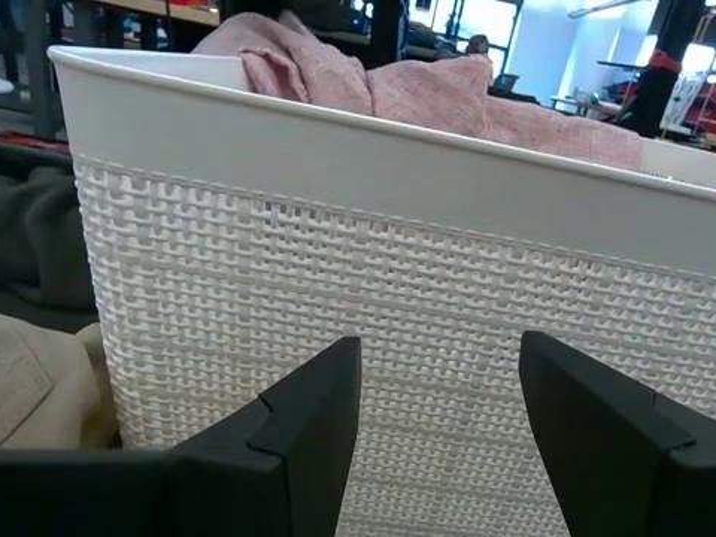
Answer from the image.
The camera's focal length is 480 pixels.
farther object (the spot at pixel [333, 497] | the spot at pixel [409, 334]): spot at pixel [409, 334]
